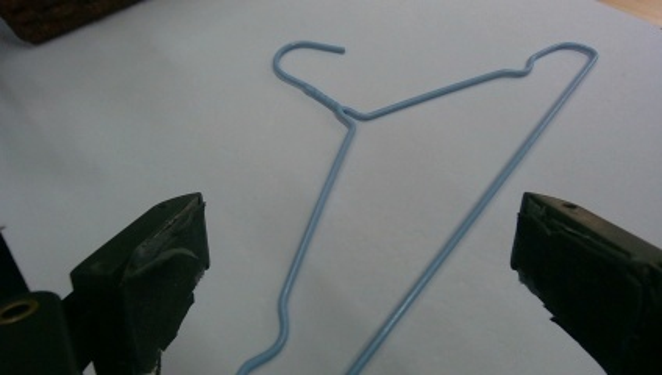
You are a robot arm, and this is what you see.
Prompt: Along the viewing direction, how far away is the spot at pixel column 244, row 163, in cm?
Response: ~22.7 cm.

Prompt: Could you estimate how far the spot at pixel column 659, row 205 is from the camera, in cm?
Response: ~21.4 cm.

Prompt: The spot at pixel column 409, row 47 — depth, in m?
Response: ~0.291 m.

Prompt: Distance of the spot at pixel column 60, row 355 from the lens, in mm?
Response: ~51 mm.

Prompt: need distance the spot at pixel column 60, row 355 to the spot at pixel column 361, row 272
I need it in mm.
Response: ~153 mm.

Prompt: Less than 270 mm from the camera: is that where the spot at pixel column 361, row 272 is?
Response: Yes.

